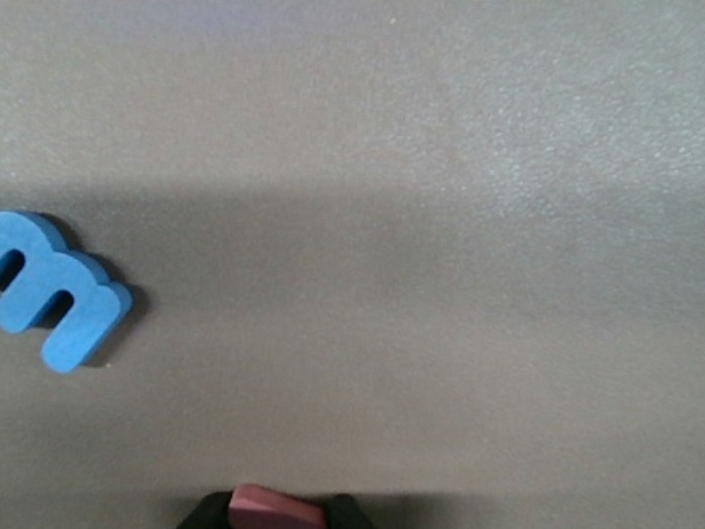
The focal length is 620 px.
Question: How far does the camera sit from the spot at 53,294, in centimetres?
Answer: 13.5 cm

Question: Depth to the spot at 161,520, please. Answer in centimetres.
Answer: 15.0 cm

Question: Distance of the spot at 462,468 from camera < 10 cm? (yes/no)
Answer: no

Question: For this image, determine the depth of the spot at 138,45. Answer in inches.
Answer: 5.4 in

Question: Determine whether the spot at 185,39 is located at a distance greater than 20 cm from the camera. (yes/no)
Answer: no

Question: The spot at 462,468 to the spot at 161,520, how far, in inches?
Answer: 3.0 in

